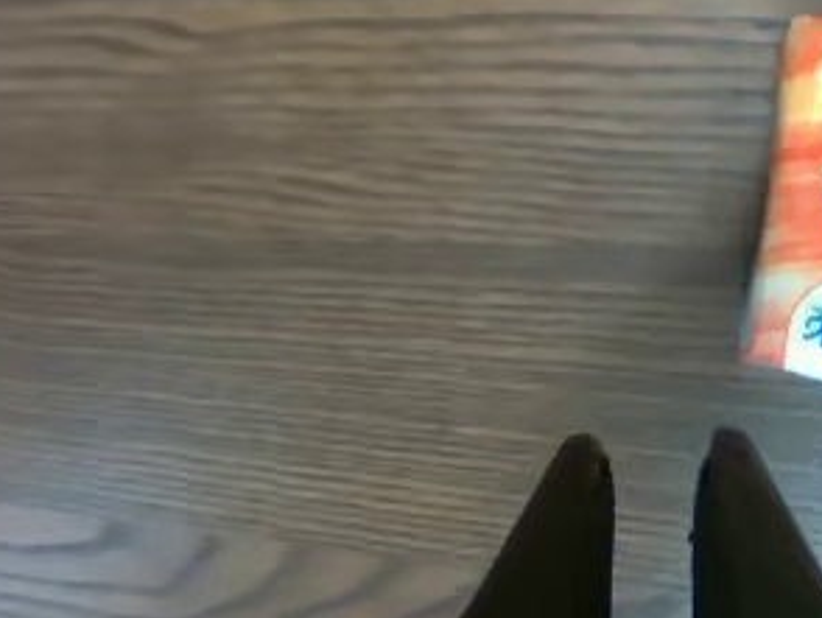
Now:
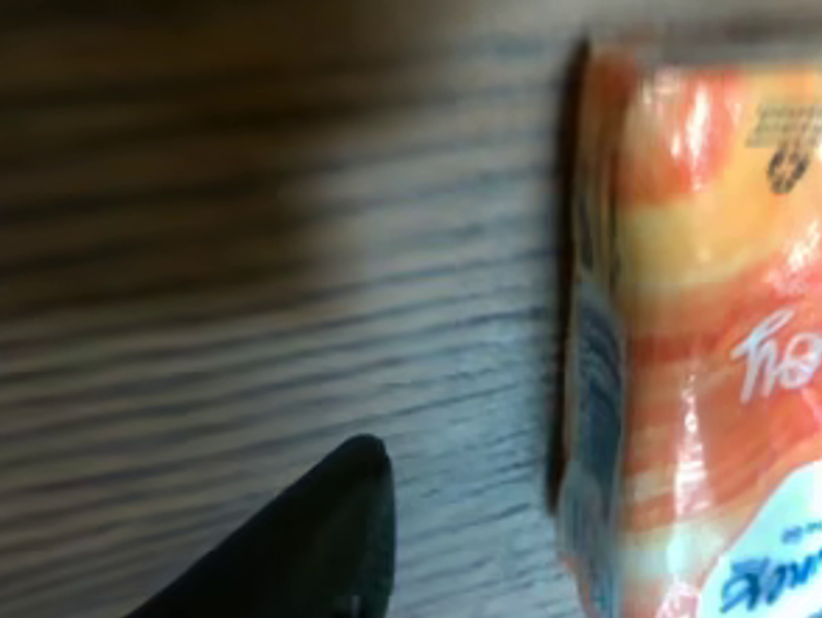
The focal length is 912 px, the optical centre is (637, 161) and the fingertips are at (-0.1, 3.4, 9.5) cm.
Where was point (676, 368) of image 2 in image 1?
[789, 166]
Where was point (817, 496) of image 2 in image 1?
out of view
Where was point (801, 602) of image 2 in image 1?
out of view
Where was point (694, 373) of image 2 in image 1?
[798, 170]
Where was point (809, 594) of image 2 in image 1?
out of view
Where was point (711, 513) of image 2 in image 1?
[803, 264]
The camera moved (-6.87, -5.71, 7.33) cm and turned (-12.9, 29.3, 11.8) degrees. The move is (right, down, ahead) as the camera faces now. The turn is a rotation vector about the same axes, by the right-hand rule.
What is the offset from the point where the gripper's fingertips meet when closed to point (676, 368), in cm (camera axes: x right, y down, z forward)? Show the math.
Same point in image 1: (789, 166)
Lens distortion: small
Corrected for the turn = (789, 166) rotated by (12.9, -29.3, -11.8) degrees = (281, -33)
Parallax in y = -33 − 368 = -401 px
Pixels from centre = -33 − 161 = -194 px
Depth = (focal length × move down − pixels from centre × move ahead) / parallax = (912 × (-5.71) − (-194) × 7.33) / (-401) = (-5207.52 − (-1422.02)) / (-401) = -3785.5 / (-401) = 9.4 cm
Right of the camera = (x − centre x) × depth / focal length = (676 − 637) × 9.4 / 912 = 0.4 cm
Down from the camera = (y − centre y) × depth / focal length = (368 − 161) × 9.4 / 912 = 2.1 cm
From the fingertips = (right, down, depth) − fingertips = (0.4, 2.1, 9.4) − (-0.1, 3.4, 9.5) = (0.5, -1.3, -0.1) cm
Between the fingers? maybe
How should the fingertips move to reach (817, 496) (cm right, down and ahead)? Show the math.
Same point in image 1: out of view, so can't triangulate
Depth by eye ≈ 11.3 cm
Right of the camera = (x − centre x) × depth / focal length = (817 − 637) × 11.3 / 912 = 2.2 cm
Down from the camera = (y − centre y) × depth / focal length = (496 − 161) × 11.3 / 912 = 4.2 cm
From the fingertips = (right, down, depth) − fingertips = (2.2, 4.2, 11.3) − (-0.1, 3.4, 9.5) = (2.3, 0.8, 1.8) cm
Between the fingers? maybe
